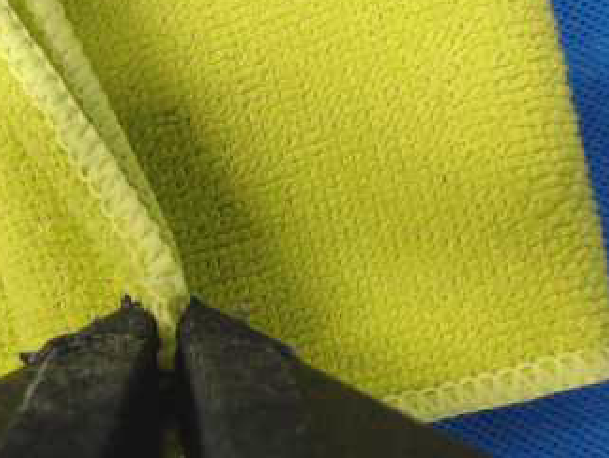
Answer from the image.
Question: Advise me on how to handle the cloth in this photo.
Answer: Grip the hem firmly and lift gently

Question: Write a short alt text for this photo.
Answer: Gripper pinching a yellow-green cloth

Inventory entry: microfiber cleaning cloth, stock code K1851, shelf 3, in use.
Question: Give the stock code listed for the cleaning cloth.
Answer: K1851

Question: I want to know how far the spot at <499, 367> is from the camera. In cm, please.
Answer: About 18.7 centimetres.

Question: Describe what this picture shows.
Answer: Two dark gripper fingers pinch the stitched edge of a fuzzy yellow-green cloth that lies on a blue surface.

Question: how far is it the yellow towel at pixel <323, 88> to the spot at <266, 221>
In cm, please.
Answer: About 2.2 centimetres.

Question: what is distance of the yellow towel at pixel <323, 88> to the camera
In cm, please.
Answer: About 19.1 centimetres.

